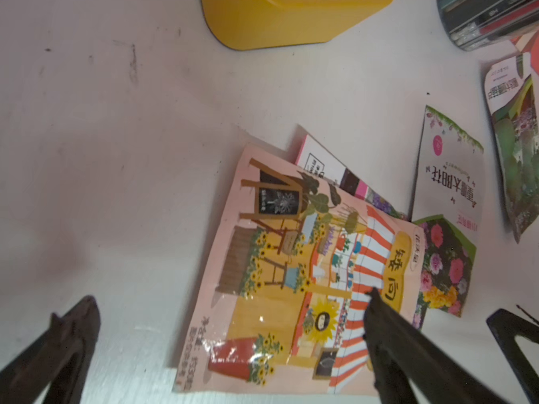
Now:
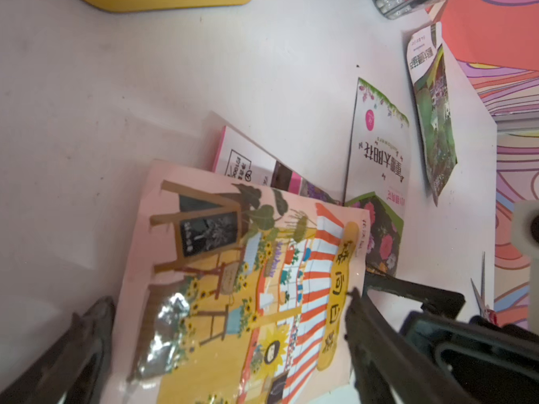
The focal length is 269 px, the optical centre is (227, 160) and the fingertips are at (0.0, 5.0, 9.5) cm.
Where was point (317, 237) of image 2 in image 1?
[368, 235]
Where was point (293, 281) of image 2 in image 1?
[343, 267]
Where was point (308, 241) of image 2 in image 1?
[359, 236]
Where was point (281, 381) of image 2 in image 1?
[331, 358]
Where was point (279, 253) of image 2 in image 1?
[331, 237]
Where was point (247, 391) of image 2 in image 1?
[299, 346]
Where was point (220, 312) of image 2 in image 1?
[280, 265]
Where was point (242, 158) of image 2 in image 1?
[317, 161]
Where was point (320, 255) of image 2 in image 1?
[371, 254]
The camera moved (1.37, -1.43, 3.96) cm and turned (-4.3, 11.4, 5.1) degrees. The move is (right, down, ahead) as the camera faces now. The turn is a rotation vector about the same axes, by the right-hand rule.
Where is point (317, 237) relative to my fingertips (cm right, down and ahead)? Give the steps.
In image 1: (368, 235)
Lens distortion: small
Corrected for the turn = (368, 235) rotated by (4.3, -11.4, -5.1) degrees = (308, 199)
Shift in y = 199 - 237 = -38 px
Pixels from centre = 199 - 160 = 39 px
Depth = (focal length × move down - pixels from centre × move ahead) / shift = (269 × (-1.43) - 39 × 3.96) / (-38) = (-384.67 - 154.44) / (-38) = -539.11 / (-38) = 14.2 cm
Right of the camera ≈ 4.8 cm
Down from the camera ≈ 3.8 cm
Offset = (right, down, depth) - fingertips = (4.8, 3.8, 14.2) - (0.0, 5.0, 9.5) = (4.8, -1.2, 4.7) cm
Would the fingertips close on that exact spot? no
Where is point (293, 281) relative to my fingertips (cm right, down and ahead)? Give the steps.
In image 1: (343, 267)
Lens distortion: small
Corrected for the turn = (343, 267) rotated by (4.3, -11.4, -5.1) degrees = (289, 231)
Shift in y = 231 - 281 = -50 px
Pixels from centre = 231 - 160 = 71 px
Depth = (focal length × move down - pixels from centre × move ahead) / shift = (269 × (-1.43) - 71 × 3.96) / (-50) = (-384.67 - 281.16) / (-50) = -665.83 / (-50) = 13.3 cm
Right of the camera ≈ 3.3 cm
Down from the camera ≈ 5.6 cm
Offset = (right, down, depth) - fingertips = (3.3, 5.6, 13.3) - (0.0, 5.0, 9.5) = (3.3, 0.6, 3.8) cm
Would the fingertips close on that exact spot? no
